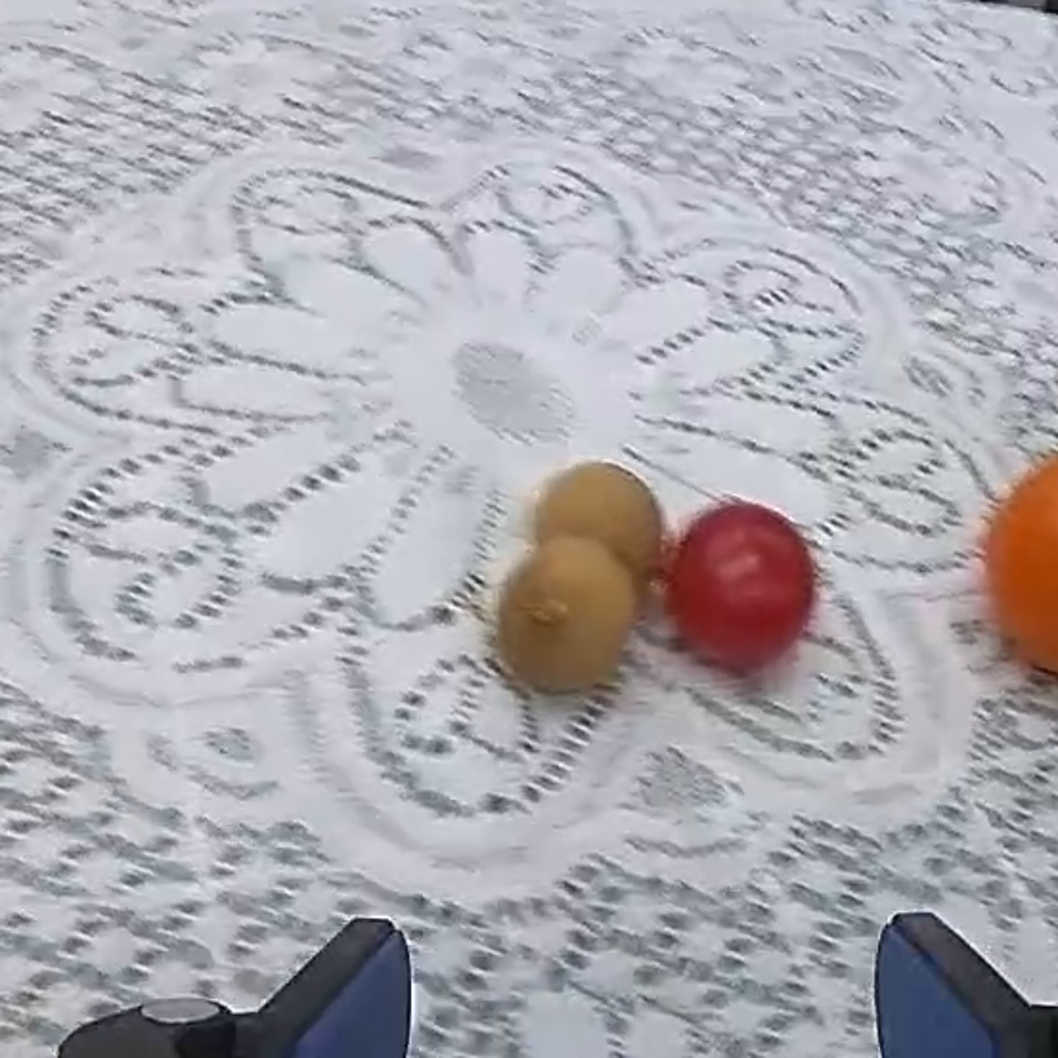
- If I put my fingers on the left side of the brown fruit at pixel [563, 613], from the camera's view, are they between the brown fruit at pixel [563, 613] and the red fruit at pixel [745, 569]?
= no
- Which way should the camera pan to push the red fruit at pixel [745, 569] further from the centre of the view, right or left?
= left
